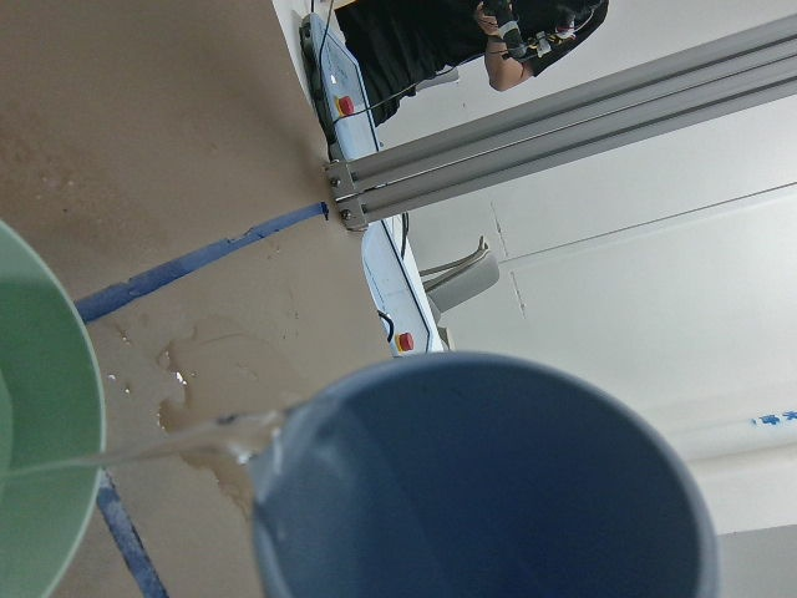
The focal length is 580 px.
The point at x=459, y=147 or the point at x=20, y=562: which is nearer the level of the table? the point at x=20, y=562
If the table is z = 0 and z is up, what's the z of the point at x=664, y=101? about 12.1 inches
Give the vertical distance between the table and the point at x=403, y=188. about 2.8 inches
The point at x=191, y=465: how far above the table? about 0.0 inches
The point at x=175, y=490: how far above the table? about 0.0 inches
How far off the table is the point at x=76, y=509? about 1.8 inches
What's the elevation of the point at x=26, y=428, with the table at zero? about 0.9 inches
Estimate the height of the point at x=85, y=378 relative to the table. about 1.8 inches
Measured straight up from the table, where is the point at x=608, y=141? about 10.2 inches
